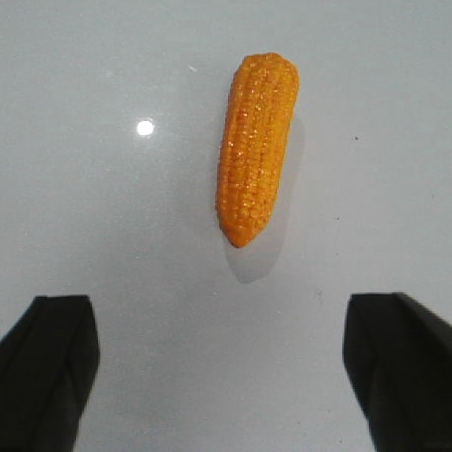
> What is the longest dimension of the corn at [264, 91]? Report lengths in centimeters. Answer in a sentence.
I'd put the corn at [264, 91] at 13 centimeters.
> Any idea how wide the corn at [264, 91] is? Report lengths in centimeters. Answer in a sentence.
I'd say 4 centimeters.
